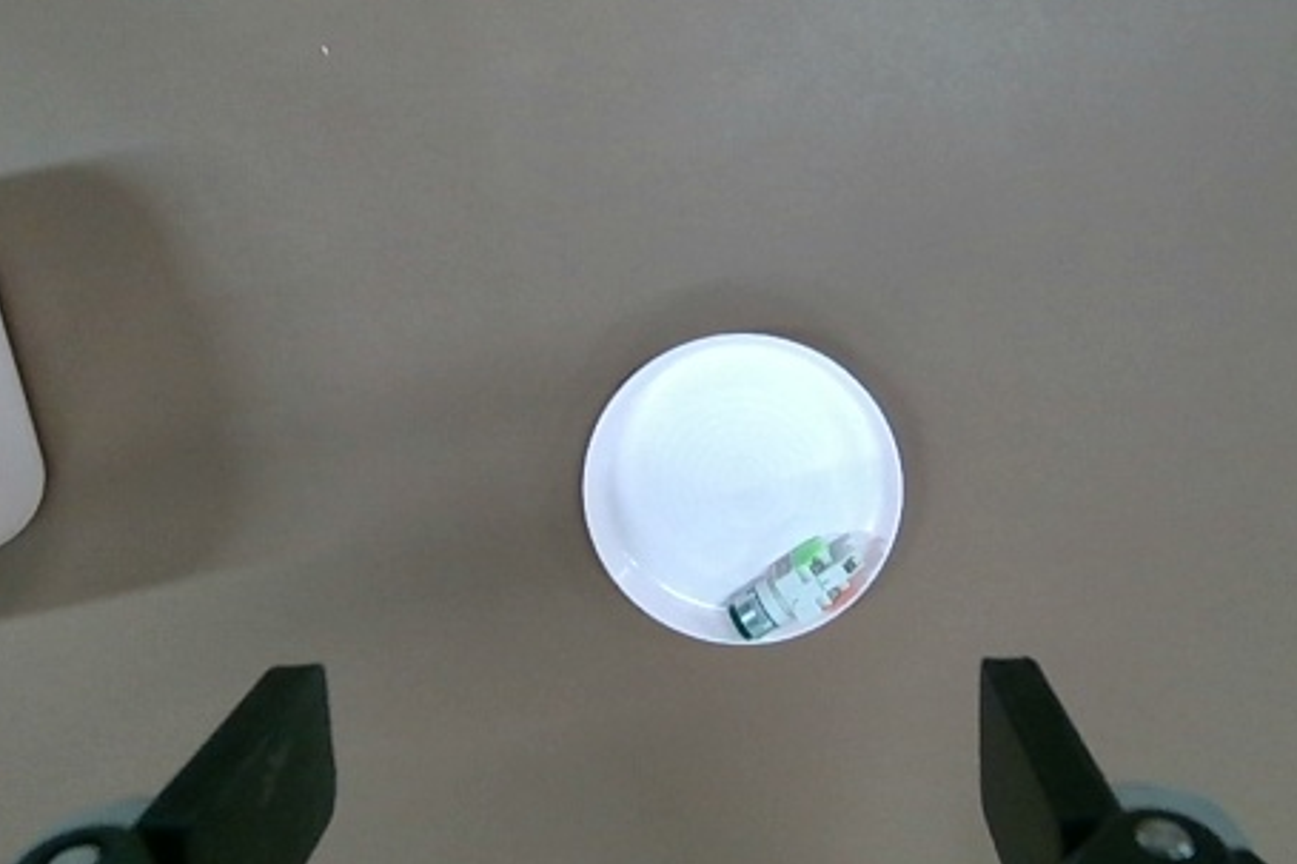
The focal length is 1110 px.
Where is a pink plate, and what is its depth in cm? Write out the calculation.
Location: (722, 449)
Endpoints: (582, 490), (905, 490)
Size in pixels = 905 − 582 = 323 px
Actual size ≈ 18.6 cm
Depth = focal length × actual size ÷ size in pixels = 1110 × 18.6 ÷ 323 = 63.9 cm
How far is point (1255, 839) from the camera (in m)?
0.67
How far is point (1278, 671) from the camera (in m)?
0.66
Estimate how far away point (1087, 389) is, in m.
0.64
